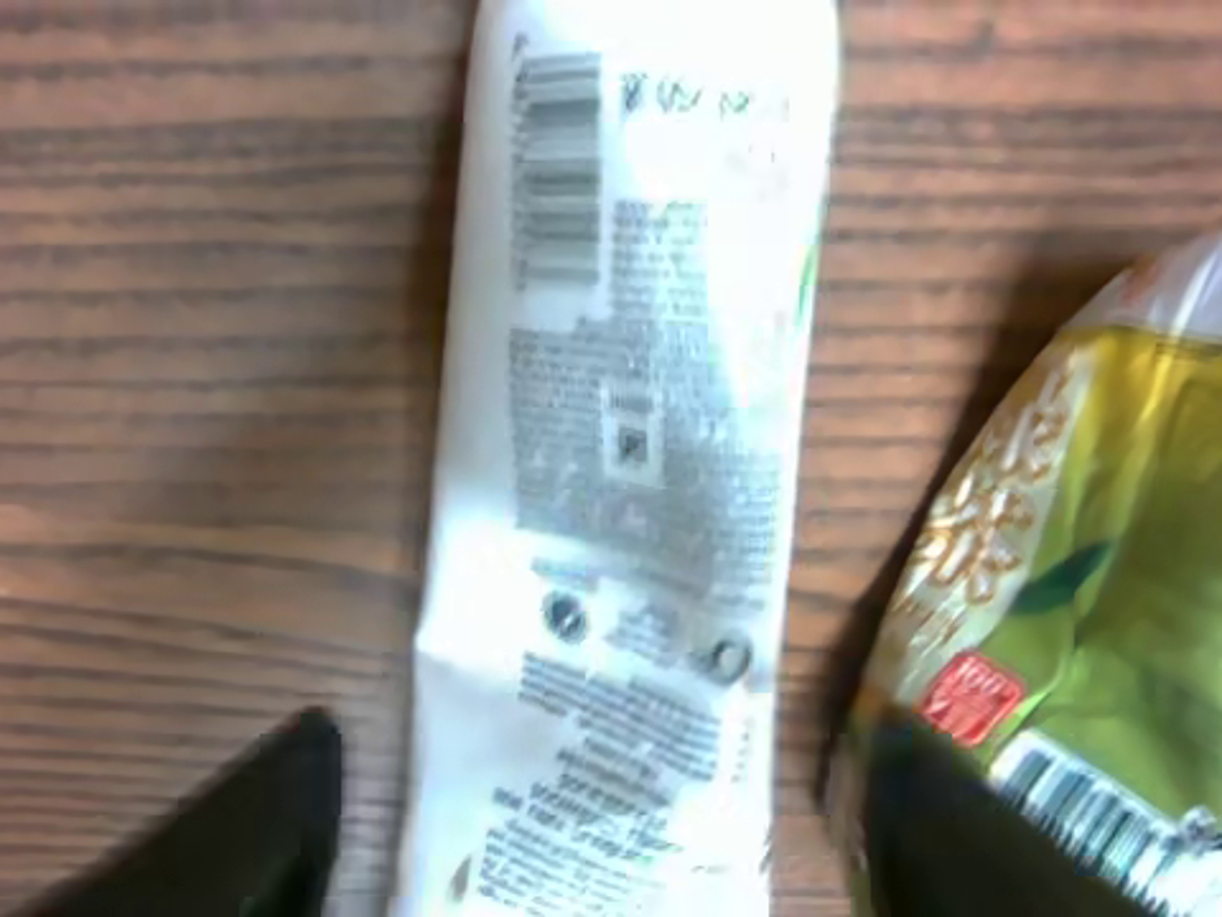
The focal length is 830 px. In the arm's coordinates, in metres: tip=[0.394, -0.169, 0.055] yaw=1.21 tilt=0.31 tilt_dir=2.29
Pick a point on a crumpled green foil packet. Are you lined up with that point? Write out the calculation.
Crumpled green foil packet: at (1118, 587)
Where the gripper would land: (532, 585)
Offset right in the picture ~ 0.083 m
Offset up in the picture ~ 0.011 m
Picture right, in the arm's axes = (cos(yaw), sin(yaw)) = (cos(1.21), sin(1.21)) = (0.353, 0.936)
Picture up, in the arm's axes = (-sin(yaw), cos(yaw)) = (-0.936, 0.353)
Move = offset right * picture right + offset up * picture up = 0.083 * (0.353, 0.936) + 0.011 * (-0.936, 0.353) = (0.019, 0.082) m
Goal = tip + move = (0.394, -0.169) + (0.019, 0.082) = (0.413, -0.087) m
Distance to move = sqrt(0.019**2 + 0.082**2) = 0.084 m
Lined up (within 0.02 m)? 0.084 >= 0.02, so no
